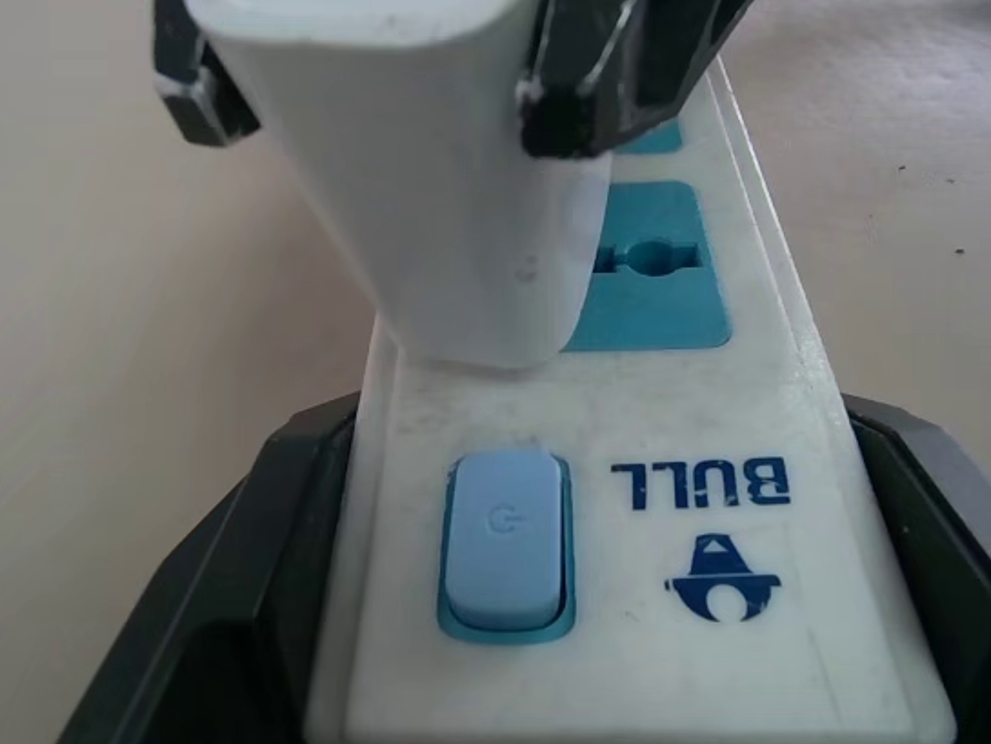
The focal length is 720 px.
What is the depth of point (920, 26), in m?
0.206
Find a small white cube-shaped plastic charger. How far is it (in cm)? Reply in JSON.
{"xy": [415, 159], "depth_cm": 5.5}
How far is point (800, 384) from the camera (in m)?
0.086
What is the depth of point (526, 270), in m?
0.070
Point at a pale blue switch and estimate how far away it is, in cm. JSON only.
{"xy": [510, 544], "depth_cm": 7.2}
